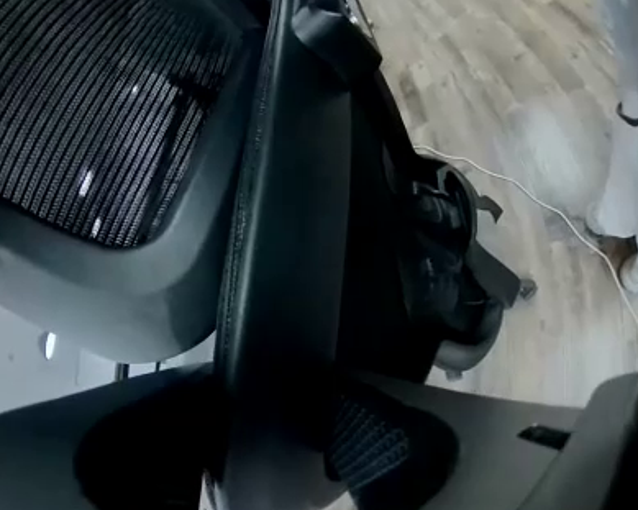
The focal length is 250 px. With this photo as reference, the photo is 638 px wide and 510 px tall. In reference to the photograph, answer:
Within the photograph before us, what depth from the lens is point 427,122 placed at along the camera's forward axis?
43.30 inches

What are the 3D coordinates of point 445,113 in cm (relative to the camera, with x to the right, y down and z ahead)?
(61.5, -64.5, 103.5)

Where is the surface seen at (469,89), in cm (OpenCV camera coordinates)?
(72.7, -73.9, 95.2)

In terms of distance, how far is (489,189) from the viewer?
34.58 inches

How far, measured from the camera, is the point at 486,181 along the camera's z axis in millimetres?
889

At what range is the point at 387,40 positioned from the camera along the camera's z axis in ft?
4.407

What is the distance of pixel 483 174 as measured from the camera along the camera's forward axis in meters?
0.902

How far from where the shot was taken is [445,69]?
3.435ft

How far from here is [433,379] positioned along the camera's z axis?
89.2 centimetres

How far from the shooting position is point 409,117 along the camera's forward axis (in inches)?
46.12

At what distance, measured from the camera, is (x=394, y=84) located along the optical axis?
1.266 meters

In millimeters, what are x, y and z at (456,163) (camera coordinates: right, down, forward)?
(597, -379, 981)
